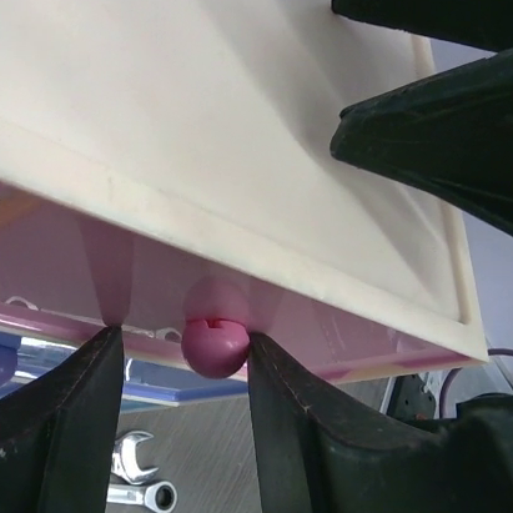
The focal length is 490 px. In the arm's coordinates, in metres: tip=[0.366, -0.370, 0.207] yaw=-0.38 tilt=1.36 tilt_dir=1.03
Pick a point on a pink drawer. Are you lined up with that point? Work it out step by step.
Pink drawer: at (36, 267)
Going straight down, the gripper lands at: (183, 338)
Gap right in the image ≈ -0.056 m
Gap up in the image ≈ -0.002 m
Image right, in the arm's axes = (cos(yaw), sin(yaw)) = (cos(-0.38), sin(-0.38)) = (0.929, -0.371)
Image up, in the arm's axes = (-sin(yaw), cos(yaw)) = (0.371, 0.929)
Move = gap right * image right + gap up * image up = -0.056 * (0.929, -0.371) + (-0.002) * (0.371, 0.929) = (-0.053, 0.019) m
Target = tip + move = (0.366, -0.370) + (-0.053, 0.019) = (0.313, -0.351) m
Distance to move = sqrt((-0.053)^2 + 0.019^2) = 0.056 m
Lined up (within 0.02 m)? 0.056 >= 0.02, so no
